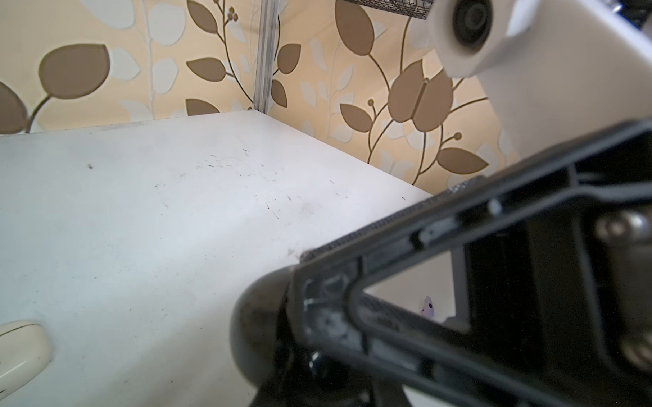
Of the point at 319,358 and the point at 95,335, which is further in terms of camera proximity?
the point at 95,335

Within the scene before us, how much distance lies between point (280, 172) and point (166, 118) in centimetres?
30.6

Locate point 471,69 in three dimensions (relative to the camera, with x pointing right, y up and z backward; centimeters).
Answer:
(5.5, 4.8, -8.9)

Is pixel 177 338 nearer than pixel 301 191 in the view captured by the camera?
Yes

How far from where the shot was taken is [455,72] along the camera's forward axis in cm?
9.6

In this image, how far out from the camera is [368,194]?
49.5 cm

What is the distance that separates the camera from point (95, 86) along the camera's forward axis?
0.45 m

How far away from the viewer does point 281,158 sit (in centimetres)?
53.0

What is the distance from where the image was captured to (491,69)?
0.311 feet

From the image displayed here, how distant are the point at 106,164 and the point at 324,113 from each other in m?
0.52

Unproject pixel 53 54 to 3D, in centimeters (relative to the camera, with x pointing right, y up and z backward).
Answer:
(-43.8, 22.5, -39.5)

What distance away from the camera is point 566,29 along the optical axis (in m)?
0.07

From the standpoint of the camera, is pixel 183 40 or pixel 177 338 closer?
pixel 177 338

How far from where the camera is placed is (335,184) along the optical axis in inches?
19.47

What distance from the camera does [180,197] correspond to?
350mm

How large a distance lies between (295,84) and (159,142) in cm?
42.6

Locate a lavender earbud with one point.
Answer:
(427, 307)

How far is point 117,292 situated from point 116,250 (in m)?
0.05
